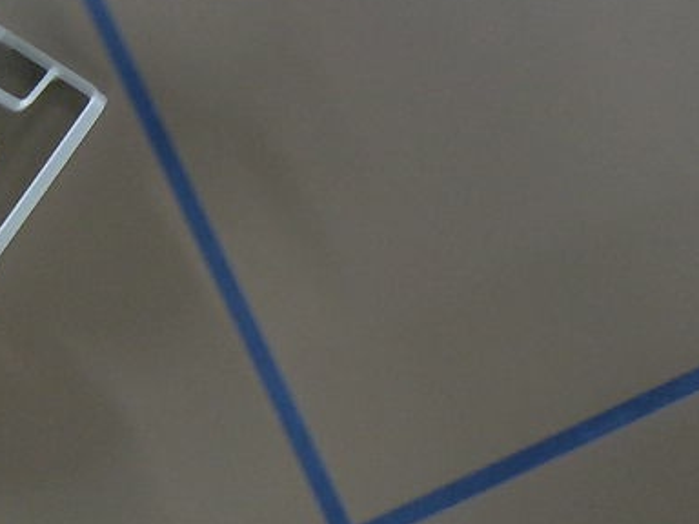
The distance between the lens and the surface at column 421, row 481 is 0.378 m.
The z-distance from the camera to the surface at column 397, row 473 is 0.379 m.
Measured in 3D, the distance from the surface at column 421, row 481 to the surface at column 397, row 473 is 0.011 m.
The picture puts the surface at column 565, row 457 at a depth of 0.376 m.
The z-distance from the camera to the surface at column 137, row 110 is 0.402 m.
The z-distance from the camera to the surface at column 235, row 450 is 0.383 m.
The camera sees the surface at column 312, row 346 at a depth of 0.386 m.
